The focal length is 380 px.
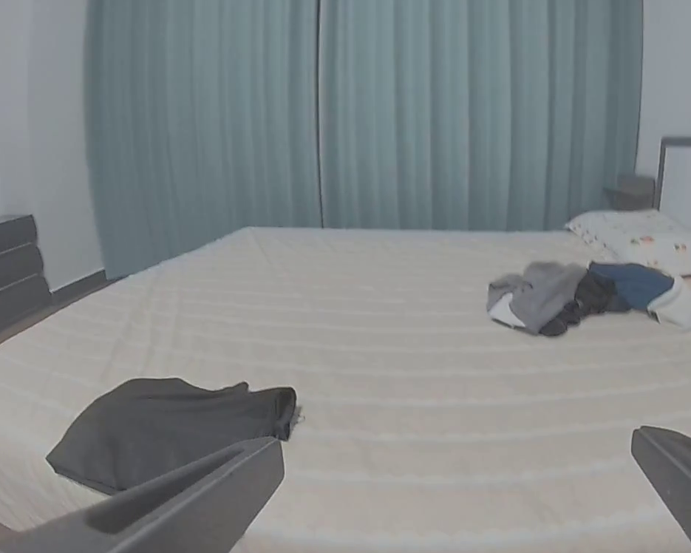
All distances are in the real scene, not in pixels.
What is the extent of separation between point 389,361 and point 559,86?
169.1 centimetres

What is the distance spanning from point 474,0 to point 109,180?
2398 mm

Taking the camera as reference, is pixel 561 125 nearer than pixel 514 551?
No

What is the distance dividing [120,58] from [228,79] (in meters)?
0.833

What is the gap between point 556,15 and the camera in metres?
1.437

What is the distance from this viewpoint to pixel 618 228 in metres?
1.103

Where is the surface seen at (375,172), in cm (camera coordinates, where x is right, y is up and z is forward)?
(14.0, 52.6, 192.4)

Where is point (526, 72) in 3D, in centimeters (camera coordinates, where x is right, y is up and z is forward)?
(84.4, 100.6, 157.4)

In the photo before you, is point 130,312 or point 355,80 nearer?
point 130,312

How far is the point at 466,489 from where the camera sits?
394mm

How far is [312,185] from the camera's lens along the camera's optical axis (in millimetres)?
2016

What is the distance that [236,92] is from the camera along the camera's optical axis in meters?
1.956

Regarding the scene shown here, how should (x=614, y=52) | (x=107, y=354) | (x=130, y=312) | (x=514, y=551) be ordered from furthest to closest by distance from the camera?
(x=614, y=52)
(x=130, y=312)
(x=107, y=354)
(x=514, y=551)

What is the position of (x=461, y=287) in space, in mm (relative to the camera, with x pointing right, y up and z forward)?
(302, -33, 977)

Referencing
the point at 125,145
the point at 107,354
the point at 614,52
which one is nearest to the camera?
the point at 107,354

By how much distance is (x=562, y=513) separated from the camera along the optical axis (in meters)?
0.330

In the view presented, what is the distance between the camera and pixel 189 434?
516 millimetres

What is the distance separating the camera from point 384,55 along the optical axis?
67.78 inches

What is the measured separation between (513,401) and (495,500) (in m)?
0.188

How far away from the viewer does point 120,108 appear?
217.5 cm

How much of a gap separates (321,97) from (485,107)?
828 mm

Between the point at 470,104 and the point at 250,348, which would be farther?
the point at 470,104

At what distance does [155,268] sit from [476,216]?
146.0cm
